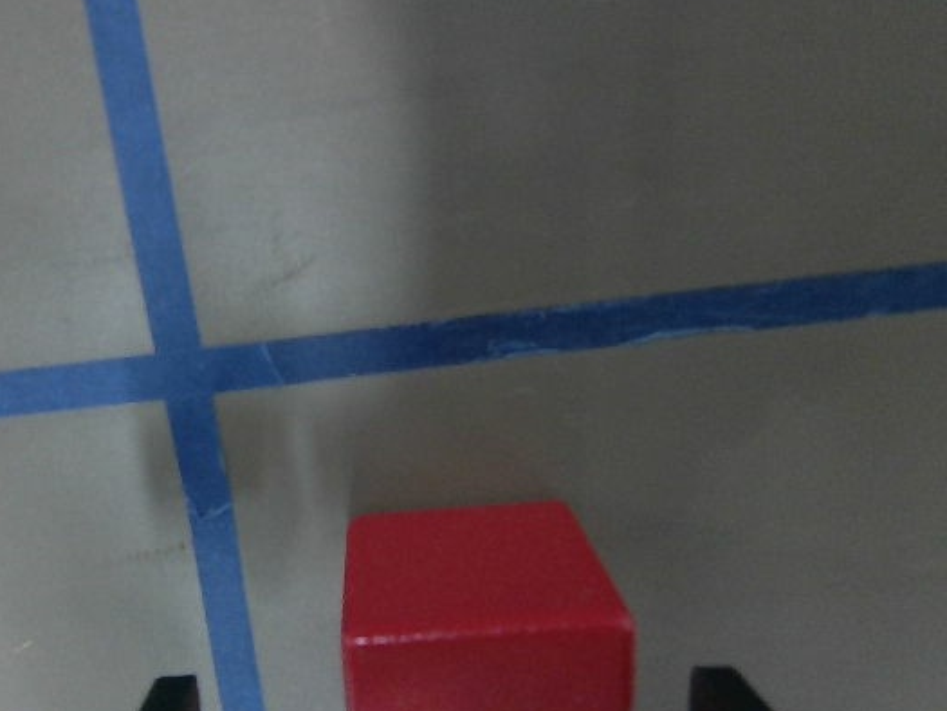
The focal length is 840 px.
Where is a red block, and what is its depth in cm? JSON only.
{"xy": [487, 632], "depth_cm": 14.4}
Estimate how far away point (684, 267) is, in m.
0.172
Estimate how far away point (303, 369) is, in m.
0.178
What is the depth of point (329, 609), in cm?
19.3
